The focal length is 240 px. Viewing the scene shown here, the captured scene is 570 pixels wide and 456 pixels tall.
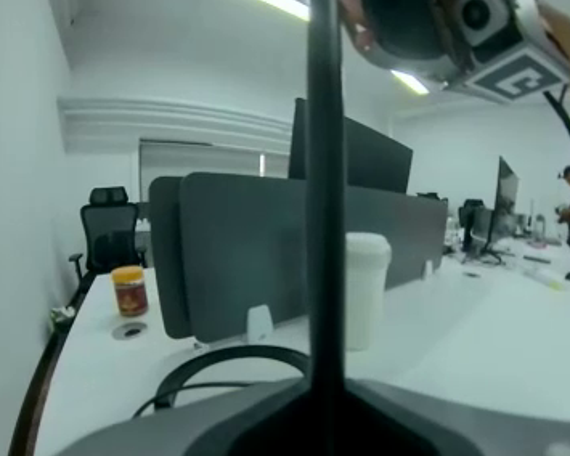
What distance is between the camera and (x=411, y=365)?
0.932 ft

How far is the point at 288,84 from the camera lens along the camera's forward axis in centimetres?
383.7

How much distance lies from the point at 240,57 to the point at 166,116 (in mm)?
1438

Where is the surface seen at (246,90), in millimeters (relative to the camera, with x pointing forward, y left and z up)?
(3520, 607, 2067)

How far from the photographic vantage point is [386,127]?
5.100 m

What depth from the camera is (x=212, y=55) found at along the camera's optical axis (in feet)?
10.342

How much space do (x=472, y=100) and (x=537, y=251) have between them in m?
3.844

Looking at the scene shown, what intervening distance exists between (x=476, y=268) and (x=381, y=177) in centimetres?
55.5

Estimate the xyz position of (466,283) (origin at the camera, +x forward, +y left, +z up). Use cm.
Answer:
(63.1, -57.8, -16.3)

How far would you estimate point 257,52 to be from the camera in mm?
3470

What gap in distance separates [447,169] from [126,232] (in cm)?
509.0

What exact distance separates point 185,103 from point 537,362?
3416 mm

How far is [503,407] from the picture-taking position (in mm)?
170

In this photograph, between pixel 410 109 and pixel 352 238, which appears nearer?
pixel 352 238

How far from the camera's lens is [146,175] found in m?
3.290

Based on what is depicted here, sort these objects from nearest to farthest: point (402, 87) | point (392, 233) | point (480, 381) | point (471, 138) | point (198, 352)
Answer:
point (480, 381) < point (198, 352) < point (392, 233) < point (471, 138) < point (402, 87)

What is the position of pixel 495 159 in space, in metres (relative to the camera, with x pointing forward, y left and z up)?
(3.310, -3.584, 1.348)

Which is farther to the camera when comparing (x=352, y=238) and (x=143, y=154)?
(x=143, y=154)

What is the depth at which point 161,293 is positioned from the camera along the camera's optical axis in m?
0.336

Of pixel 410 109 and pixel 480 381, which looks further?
pixel 410 109

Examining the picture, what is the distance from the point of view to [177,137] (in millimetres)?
3337

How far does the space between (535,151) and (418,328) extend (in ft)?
15.471

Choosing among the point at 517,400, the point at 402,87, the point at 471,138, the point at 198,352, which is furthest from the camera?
the point at 402,87
